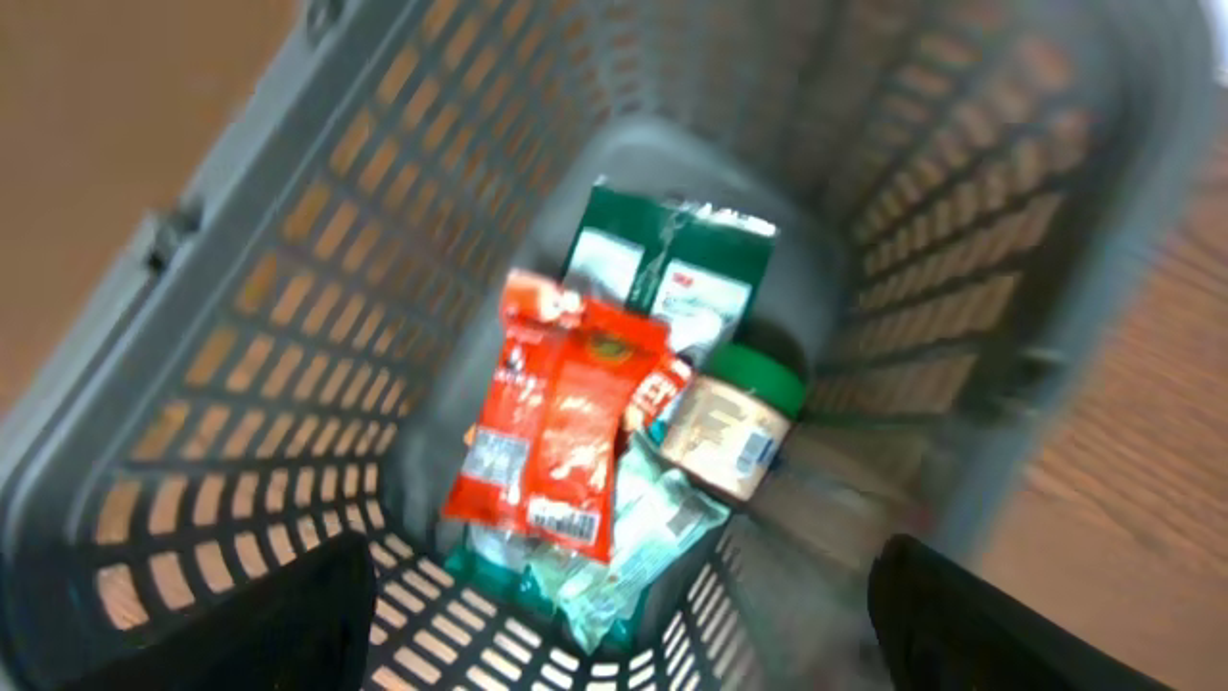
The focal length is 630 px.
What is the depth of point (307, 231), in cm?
24.4
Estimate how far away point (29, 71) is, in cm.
49.2
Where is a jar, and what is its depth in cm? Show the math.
Pixel: (743, 400)
Edges: (700, 479), (766, 358)
Size in pixels = √((766 - 700)² + (479 - 358)²) = 138 px
Physical size ≈ 8.5 cm
Distance from the camera = focal length · physical size / size in pixels = 630 · 8.5 / 138 = 38.8 cm
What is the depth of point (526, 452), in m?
0.387
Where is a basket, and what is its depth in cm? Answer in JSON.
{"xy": [956, 137], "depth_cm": 28.8}
